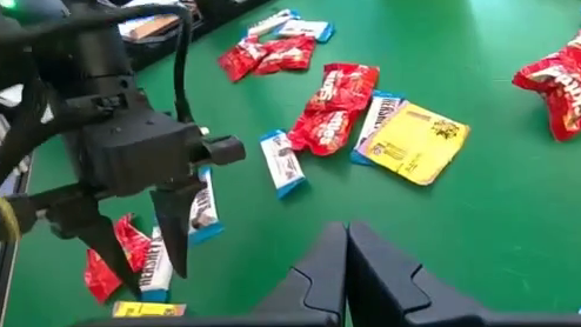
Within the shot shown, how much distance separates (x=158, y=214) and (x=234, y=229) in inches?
3.23

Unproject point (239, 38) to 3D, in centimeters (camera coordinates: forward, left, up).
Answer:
(60.5, 7.9, 19.6)

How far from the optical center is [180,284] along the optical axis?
350 millimetres

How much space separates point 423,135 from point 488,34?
0.549 ft

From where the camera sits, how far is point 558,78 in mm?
301

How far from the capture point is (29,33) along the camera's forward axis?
19.4cm

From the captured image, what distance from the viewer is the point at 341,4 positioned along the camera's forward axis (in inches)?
22.18

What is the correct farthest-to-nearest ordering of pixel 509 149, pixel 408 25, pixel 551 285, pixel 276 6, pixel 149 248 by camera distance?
pixel 276 6 → pixel 408 25 → pixel 149 248 → pixel 509 149 → pixel 551 285

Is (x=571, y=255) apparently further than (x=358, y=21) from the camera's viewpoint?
No

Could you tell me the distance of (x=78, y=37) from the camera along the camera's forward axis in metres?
0.240

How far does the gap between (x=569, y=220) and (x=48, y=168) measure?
2.024ft

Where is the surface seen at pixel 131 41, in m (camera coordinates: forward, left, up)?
(0.628, 0.255, 0.195)

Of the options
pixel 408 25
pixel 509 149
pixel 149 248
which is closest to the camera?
pixel 509 149

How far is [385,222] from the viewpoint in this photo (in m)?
0.315

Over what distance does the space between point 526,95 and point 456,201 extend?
13.3 cm

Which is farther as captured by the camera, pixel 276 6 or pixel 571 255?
pixel 276 6

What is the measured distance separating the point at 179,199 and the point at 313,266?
8.95 inches

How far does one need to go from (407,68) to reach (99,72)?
0.311m

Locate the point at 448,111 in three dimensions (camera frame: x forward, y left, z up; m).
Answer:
(0.366, -0.155, 0.051)

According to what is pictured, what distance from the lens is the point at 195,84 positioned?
561mm

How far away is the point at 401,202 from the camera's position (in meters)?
0.322

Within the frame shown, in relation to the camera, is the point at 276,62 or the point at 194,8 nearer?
the point at 276,62

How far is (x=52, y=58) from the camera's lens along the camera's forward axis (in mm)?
227
